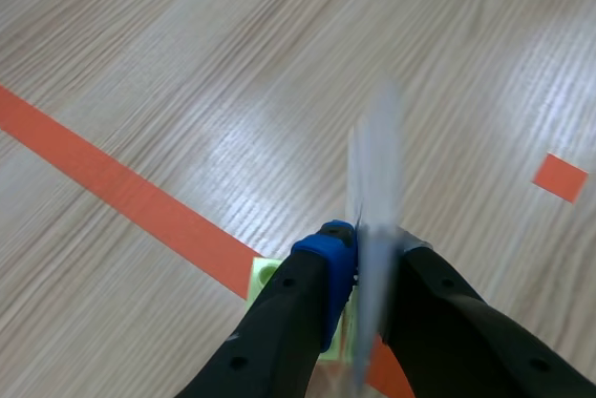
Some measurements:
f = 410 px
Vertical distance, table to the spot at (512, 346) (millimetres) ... 100
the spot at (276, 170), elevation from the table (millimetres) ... 0
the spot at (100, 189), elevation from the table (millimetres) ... 0
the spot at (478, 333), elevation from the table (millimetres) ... 97
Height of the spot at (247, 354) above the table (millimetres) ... 103
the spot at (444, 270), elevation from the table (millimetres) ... 77
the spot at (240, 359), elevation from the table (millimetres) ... 103
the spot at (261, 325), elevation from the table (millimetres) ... 97
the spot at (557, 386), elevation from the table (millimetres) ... 107
